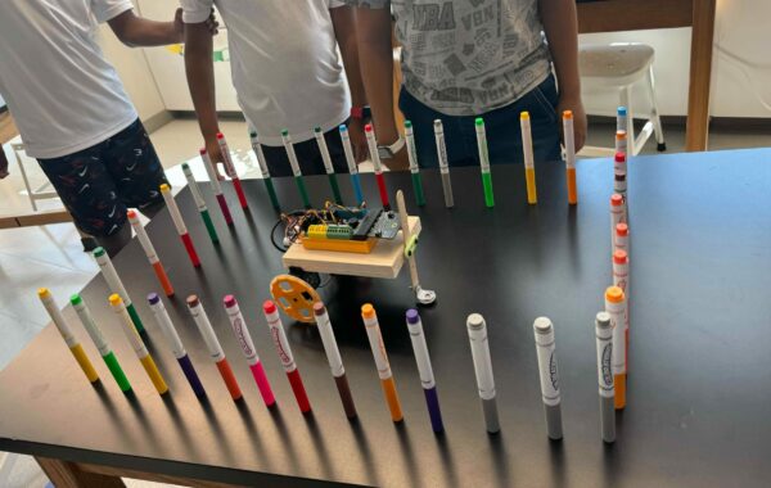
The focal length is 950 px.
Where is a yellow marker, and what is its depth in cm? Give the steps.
Pixel: (382, 361)
Endpoints: (366, 303), (398, 421)
Size in the image = √((398 - 366)² + (421 - 303)²) = 122 px
Real size ≈ 13.2 cm
Distance = focal length · real size / size in the image = 950 · 13.2 / 122 = 102.8 cm
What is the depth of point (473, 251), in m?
1.330
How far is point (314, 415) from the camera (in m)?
1.118
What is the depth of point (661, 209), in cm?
131.0
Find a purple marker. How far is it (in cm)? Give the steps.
Pixel: (424, 369)
Endpoints: (410, 308), (438, 432)
Size in the image = √((438 - 410)² + (432 - 308)²) = 127 px
Real size ≈ 13.5 cm
Distance = focal length · real size / size in the image = 950 · 13.5 / 127 = 101.0 cm
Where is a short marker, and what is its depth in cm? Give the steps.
Pixel: (549, 376)
Endpoints: (541, 317), (555, 439)
Size in the image = √((555 - 541)² + (439 - 317)²) = 123 px
Real size ≈ 12.5 cm
Distance = focal length · real size / size in the image = 950 · 12.5 / 123 = 96.5 cm
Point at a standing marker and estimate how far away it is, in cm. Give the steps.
Pixel: (605, 375)
Endpoints: (603, 312), (608, 442)
Size in the image = √((608 - 603)² + (442 - 312)²) = 130 px
Real size ≈ 13.1 cm
Distance = focal length · real size / size in the image = 950 · 13.1 / 130 = 95.7 cm
